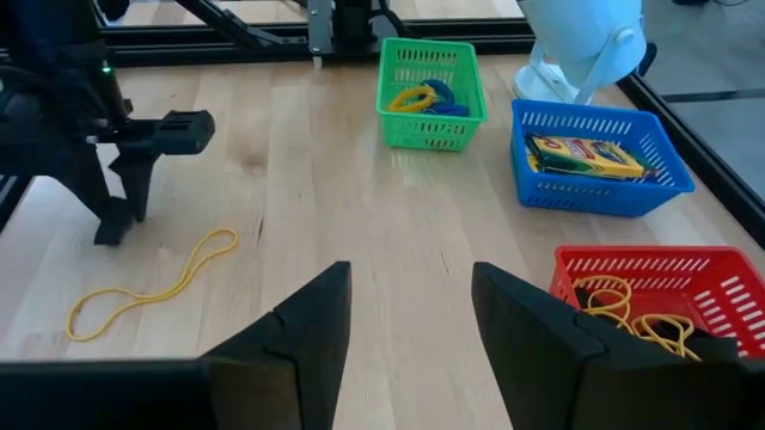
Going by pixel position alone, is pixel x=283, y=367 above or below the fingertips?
Below
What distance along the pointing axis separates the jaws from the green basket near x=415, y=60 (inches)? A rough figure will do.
17 inches
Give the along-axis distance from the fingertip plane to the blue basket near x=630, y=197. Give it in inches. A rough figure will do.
10 inches
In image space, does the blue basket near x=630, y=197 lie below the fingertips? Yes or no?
No
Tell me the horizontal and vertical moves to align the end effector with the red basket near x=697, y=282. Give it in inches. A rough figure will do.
Right: 10 inches and down: 5 inches
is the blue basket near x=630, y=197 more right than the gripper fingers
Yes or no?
Yes
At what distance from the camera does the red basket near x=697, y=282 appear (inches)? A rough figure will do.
13 inches
